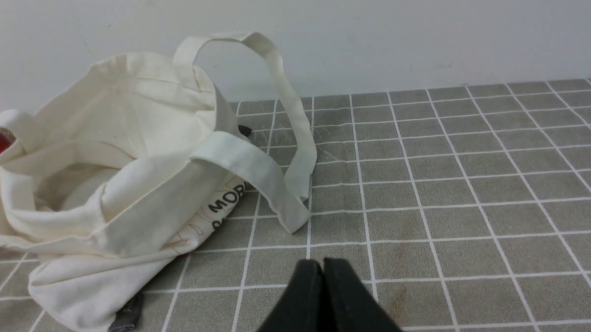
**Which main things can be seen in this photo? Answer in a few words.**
A cloth bag, a tiled surface, a pale wall and dark gripper tips

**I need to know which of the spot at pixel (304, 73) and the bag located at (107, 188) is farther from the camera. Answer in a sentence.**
My answer is the spot at pixel (304, 73).

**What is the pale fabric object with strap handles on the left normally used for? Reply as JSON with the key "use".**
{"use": "carrying items"}

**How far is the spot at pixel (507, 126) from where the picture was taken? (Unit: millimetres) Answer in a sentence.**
It's roughly 477 millimeters from the lens.

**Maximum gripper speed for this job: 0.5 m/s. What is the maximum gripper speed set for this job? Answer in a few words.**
0.5 m/s

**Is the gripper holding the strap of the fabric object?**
No, the gripper isn't holding the strap.

